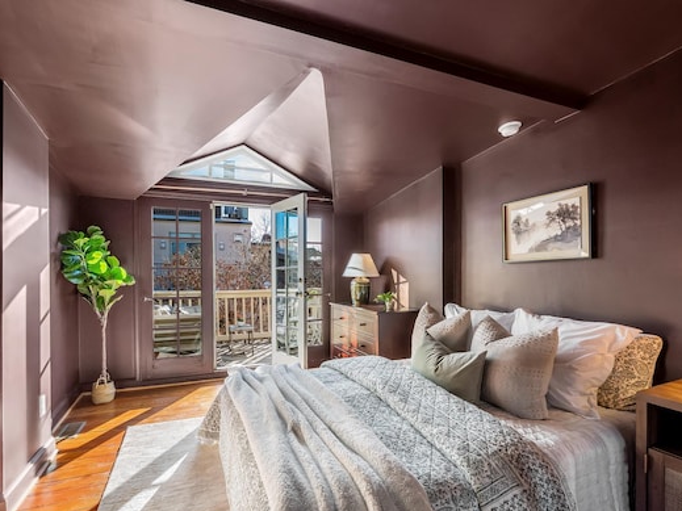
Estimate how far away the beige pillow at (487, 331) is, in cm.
212.1
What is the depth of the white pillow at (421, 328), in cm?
249.8
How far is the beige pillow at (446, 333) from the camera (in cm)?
230.1
